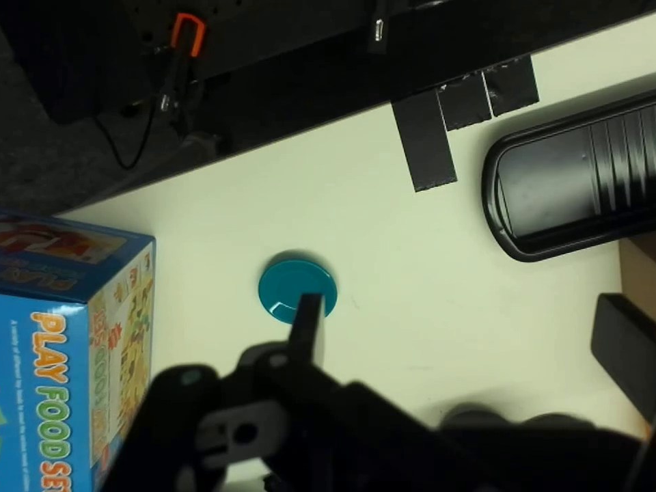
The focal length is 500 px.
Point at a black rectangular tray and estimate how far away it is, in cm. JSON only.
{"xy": [549, 184], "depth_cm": 56.4}
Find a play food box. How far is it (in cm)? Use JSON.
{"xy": [8, 383], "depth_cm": 51.6}
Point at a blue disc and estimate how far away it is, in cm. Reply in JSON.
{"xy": [293, 283], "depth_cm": 62.5}
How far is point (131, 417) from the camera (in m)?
0.667
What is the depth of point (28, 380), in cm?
51.4
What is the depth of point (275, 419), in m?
0.115
